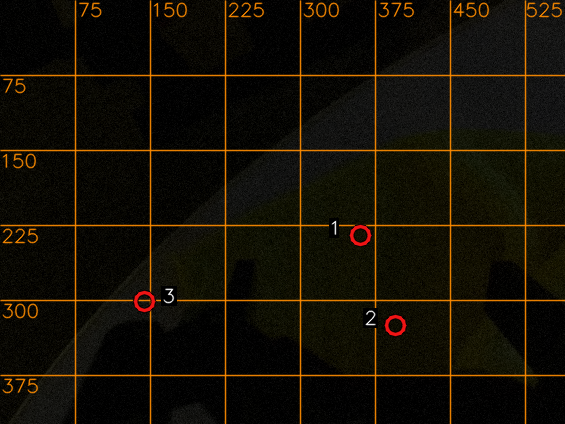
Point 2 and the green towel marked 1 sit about 5.1 centimetres from each other.
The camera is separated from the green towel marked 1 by 21.3 centimetres.
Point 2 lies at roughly 22.1 centimetres from the camera.
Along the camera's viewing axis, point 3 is 22.3 centimetres out.
